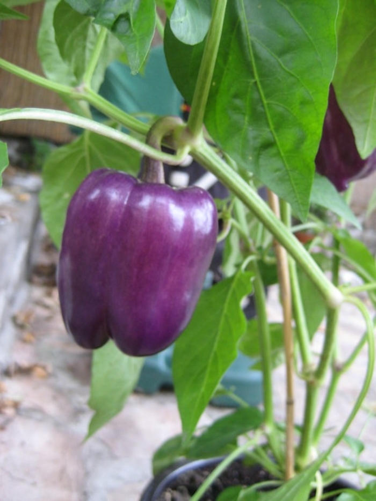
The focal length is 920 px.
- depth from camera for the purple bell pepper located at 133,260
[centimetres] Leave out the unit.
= 42.7
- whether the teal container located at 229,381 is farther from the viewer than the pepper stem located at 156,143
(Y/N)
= Y
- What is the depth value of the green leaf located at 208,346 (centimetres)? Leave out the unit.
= 50.9
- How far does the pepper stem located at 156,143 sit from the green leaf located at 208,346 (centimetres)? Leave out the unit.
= 13.7
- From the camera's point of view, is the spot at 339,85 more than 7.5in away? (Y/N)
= Y
